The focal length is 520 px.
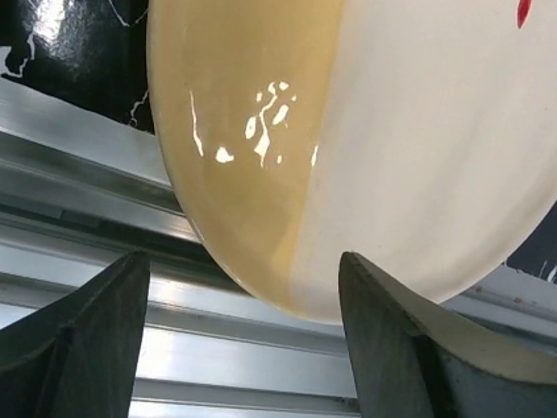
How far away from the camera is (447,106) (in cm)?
19.7

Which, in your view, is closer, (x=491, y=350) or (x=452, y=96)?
(x=491, y=350)

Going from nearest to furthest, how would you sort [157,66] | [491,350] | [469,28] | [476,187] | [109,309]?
[491,350], [109,309], [157,66], [469,28], [476,187]

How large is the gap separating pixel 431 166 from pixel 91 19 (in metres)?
0.134

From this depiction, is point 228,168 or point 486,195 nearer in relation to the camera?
point 228,168

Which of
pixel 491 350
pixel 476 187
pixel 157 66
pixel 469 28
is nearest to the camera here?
pixel 491 350

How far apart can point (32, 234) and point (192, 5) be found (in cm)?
8.2

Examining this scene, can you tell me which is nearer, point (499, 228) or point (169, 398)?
point (169, 398)

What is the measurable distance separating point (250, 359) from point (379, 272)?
0.095 meters

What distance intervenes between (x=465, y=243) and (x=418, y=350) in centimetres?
15.7

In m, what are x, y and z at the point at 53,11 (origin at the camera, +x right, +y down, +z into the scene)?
(-0.058, -0.051, 0.129)

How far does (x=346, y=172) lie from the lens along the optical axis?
0.185 metres

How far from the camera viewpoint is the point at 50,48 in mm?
131

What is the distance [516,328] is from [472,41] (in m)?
0.202

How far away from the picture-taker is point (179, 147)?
148 mm

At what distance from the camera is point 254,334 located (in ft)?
0.662

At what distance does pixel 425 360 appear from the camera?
82 millimetres

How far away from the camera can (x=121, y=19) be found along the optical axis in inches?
5.42

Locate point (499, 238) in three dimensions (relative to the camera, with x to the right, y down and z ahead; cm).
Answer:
(10.0, 1.3, 23.9)

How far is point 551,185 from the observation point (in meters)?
0.243

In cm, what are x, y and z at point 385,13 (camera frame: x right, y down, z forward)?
(3.5, -6.4, 17.0)

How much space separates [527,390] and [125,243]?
0.142m

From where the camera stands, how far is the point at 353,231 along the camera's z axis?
0.197m
